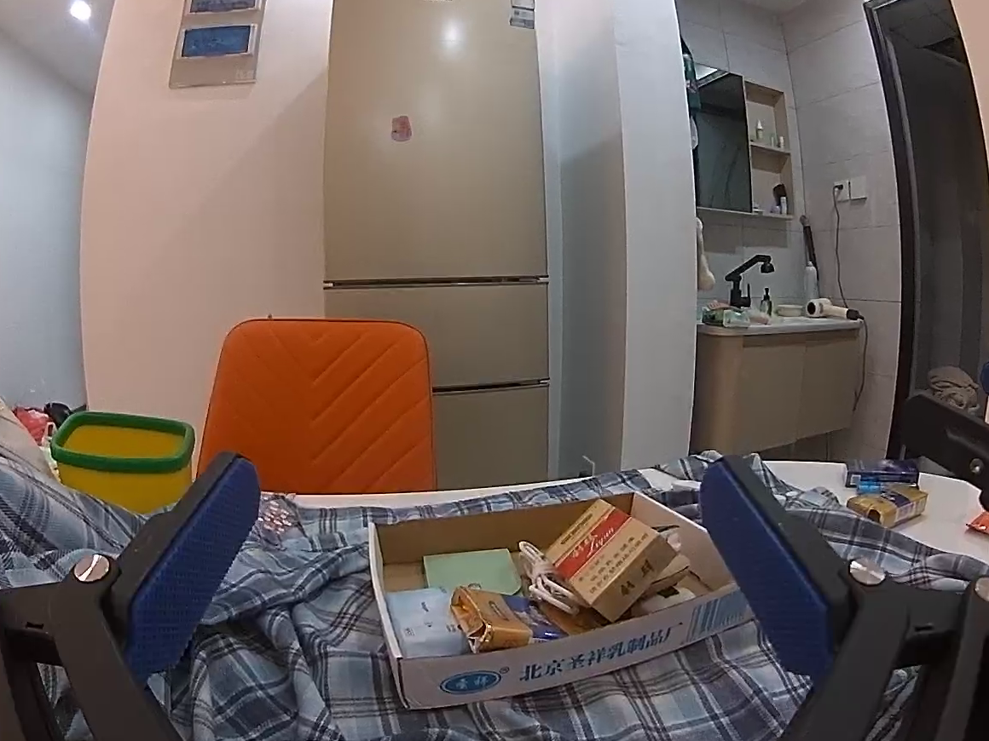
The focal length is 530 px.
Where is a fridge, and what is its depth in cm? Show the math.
Pixel: (433, 191)
Opposite edges: (325, 227), (545, 225)
Size in pixels = sqrt((545 - 325)^2 + (227 - 225)^2) = 220 px
Real size ≈ 51.2 cm
Distance = focal length * real size / size in pixels = 530 * 51.2 / 220 = 123.3 cm
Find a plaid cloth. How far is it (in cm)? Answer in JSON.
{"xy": [281, 698], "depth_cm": 21.7}
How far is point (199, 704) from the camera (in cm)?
17.6
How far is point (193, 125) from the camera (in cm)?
149.8
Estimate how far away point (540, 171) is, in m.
1.231
